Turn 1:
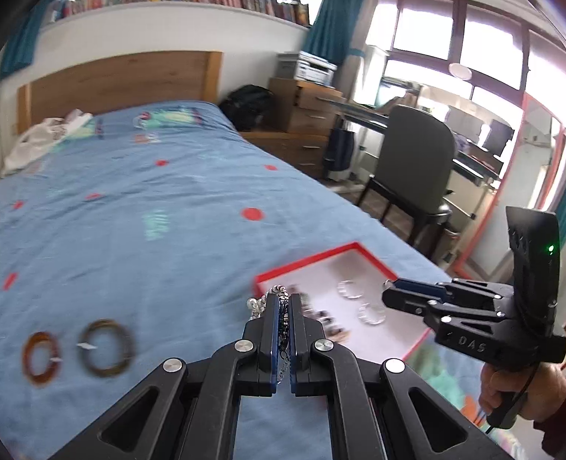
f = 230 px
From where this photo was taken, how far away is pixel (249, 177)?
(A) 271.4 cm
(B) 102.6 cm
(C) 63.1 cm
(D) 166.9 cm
(C) 63.1 cm
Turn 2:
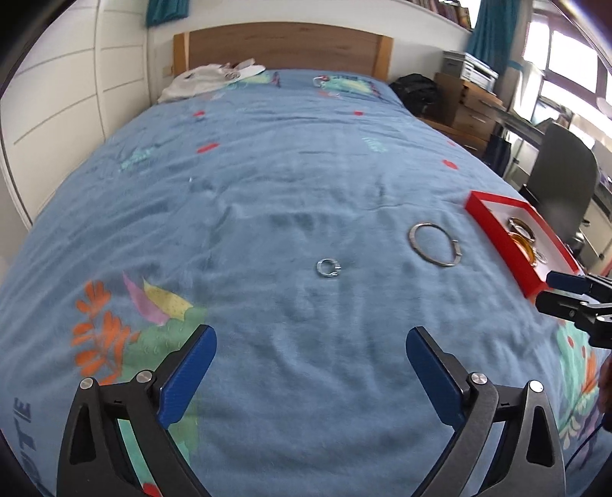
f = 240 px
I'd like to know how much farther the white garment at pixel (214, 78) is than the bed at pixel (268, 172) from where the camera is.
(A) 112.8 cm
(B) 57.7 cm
(B) 57.7 cm
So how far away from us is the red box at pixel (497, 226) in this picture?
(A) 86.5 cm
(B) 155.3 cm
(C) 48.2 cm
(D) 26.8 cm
(D) 26.8 cm
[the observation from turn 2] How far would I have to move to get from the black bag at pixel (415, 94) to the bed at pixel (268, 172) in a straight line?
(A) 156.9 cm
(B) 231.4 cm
(A) 156.9 cm
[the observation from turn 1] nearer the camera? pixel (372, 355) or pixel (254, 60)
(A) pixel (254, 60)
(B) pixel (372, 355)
(B) pixel (372, 355)
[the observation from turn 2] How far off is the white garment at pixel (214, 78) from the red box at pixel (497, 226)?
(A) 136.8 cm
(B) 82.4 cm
(A) 136.8 cm
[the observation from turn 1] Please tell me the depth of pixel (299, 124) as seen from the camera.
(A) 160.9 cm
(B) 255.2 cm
(A) 160.9 cm
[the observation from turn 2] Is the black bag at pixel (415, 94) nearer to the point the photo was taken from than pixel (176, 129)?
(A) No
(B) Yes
(A) No
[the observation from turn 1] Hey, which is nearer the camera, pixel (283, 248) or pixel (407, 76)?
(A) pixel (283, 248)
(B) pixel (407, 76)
(A) pixel (283, 248)
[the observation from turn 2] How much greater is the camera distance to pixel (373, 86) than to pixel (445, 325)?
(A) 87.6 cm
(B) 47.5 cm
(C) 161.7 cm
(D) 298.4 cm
(A) 87.6 cm
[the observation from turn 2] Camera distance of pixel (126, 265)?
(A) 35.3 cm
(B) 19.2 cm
(B) 19.2 cm
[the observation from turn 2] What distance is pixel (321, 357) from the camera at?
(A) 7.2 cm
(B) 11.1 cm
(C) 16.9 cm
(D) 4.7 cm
(C) 16.9 cm
